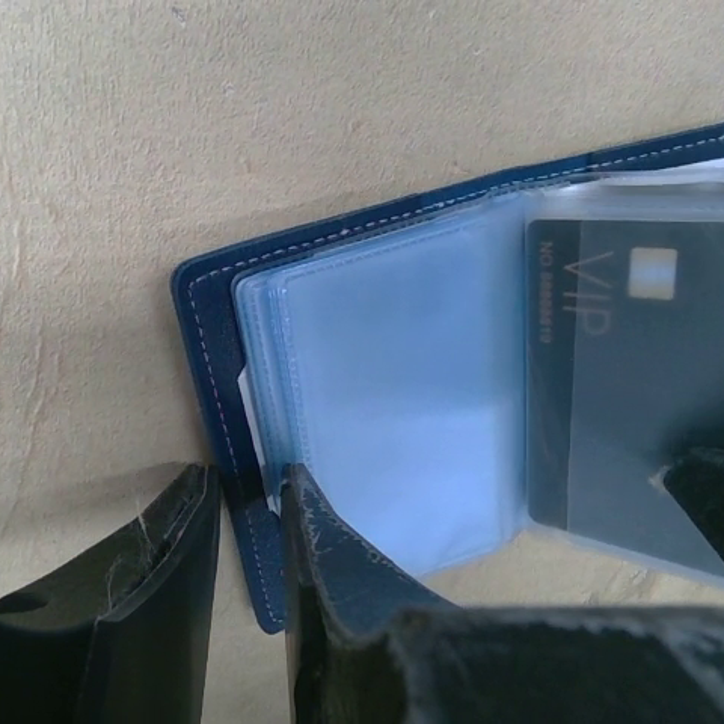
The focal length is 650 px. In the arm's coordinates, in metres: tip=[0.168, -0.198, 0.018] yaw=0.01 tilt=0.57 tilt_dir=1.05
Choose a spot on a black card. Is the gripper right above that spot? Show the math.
Black card: at (670, 305)
Where the gripper would land: (246, 473)
Gap right in the image ≈ 0.087 m
Gap up in the image ≈ 0.040 m
Image right, in the arm's axes = (cos(yaw), sin(yaw)) = (cos(0.01), sin(0.01)) = (1.000, 0.010)
Image up, in the arm's axes = (-sin(yaw), cos(yaw)) = (-0.010, 1.000)
Move = gap right × image right + gap up × image up = 0.087 × (1.000, 0.010) + 0.040 × (-0.010, 1.000) = (0.087, 0.041) m
New position = tip + move = (0.168, -0.198) + (0.087, 0.041) = (0.255, -0.157) m
Length of the move = √(0.087² + 0.041²) = 0.096 m
Lined up (within 0.02 m)? 0.096 ≥ 0.02, so no
